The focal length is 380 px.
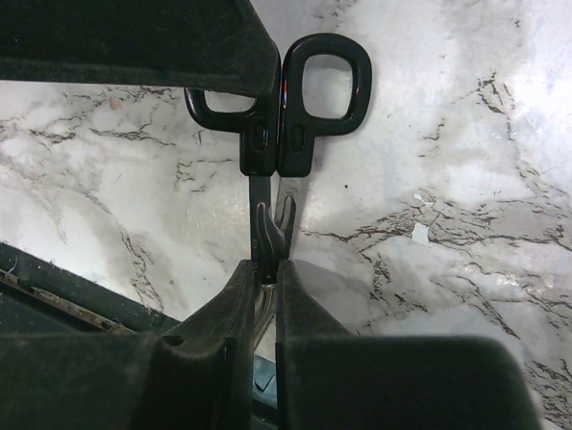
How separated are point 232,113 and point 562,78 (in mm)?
104

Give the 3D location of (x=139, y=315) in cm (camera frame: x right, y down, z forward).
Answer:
(-7.5, 5.1, 19.1)

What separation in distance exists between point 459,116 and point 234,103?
0.083 meters

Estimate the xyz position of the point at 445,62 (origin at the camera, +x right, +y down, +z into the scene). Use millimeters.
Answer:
(53, -50, 124)

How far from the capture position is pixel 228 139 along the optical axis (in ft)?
0.508

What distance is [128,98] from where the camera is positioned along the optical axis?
169 millimetres

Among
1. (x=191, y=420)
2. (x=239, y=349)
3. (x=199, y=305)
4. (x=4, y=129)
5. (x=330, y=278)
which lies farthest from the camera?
(x=4, y=129)

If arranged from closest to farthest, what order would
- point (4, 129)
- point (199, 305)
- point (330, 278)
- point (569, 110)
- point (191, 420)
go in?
point (191, 420)
point (569, 110)
point (330, 278)
point (199, 305)
point (4, 129)

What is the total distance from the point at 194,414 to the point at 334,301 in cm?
10.9

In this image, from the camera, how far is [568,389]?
0.126m

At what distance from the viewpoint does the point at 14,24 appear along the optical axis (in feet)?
0.211

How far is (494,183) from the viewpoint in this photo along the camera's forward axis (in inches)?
4.91

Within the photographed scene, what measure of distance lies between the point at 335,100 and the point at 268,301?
3.09 inches

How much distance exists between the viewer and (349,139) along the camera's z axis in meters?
0.138

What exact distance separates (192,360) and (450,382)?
26mm

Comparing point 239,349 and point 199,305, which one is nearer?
point 239,349

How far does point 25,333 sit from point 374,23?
246 millimetres

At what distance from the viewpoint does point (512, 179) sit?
0.403 feet

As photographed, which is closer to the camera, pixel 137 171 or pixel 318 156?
pixel 318 156

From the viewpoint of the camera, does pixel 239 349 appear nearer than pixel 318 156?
Yes

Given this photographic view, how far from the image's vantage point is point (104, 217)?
0.183 meters

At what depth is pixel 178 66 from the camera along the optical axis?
0.085 meters

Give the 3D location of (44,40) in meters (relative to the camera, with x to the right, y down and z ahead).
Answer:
(-0.044, -0.031, 0.068)
